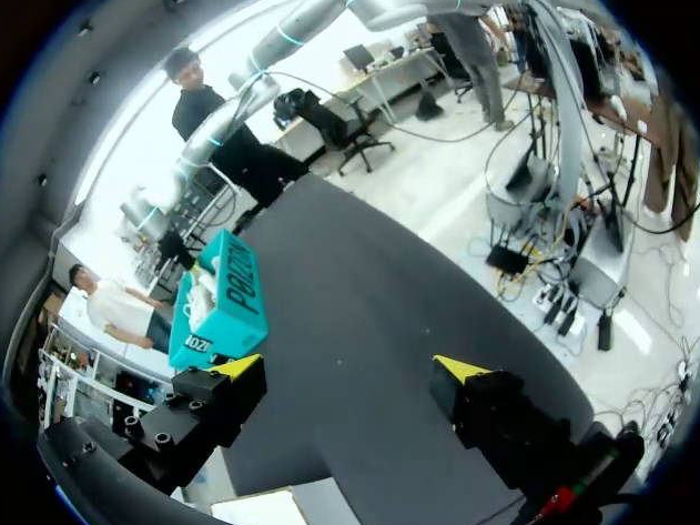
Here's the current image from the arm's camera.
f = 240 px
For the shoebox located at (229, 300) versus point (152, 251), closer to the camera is the shoebox located at (229, 300).
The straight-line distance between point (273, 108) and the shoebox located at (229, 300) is 3.008 metres.
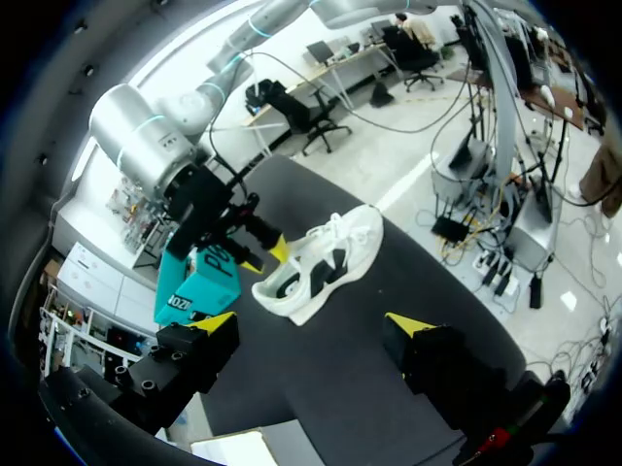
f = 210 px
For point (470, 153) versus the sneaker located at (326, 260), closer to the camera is the sneaker located at (326, 260).
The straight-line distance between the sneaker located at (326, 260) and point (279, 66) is 3.378 metres.
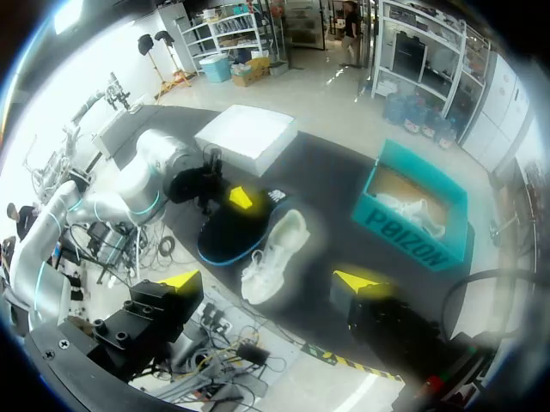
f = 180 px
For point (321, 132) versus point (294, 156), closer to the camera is point (294, 156).
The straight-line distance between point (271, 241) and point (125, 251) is 1.946 metres.
